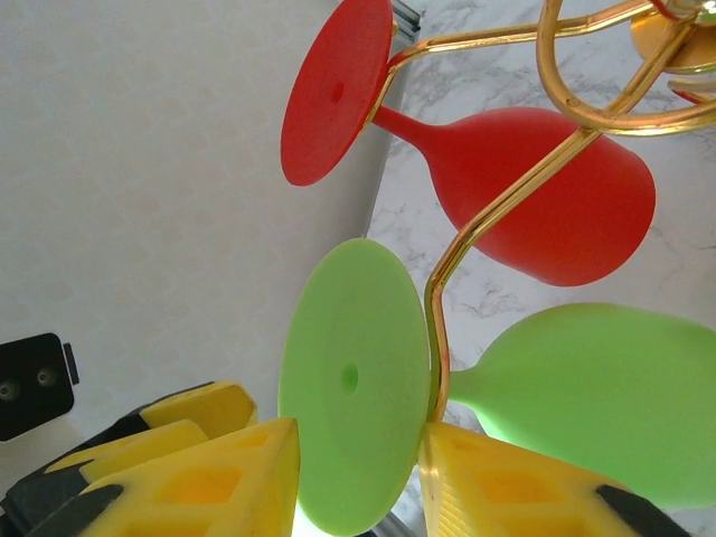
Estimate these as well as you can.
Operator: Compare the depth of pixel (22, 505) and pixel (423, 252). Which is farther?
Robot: Of the pair pixel (22, 505) and pixel (423, 252), the one farther out is pixel (423, 252).
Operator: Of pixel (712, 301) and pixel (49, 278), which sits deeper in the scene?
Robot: Measured from the camera, the farther of pixel (712, 301) and pixel (49, 278) is pixel (49, 278).
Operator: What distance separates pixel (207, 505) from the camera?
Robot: By my estimate, pixel (207, 505) is 6.1 cm from the camera.
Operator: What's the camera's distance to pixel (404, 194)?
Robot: Pixel (404, 194) lies at roughly 63.0 cm from the camera.
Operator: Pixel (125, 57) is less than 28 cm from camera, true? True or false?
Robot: False
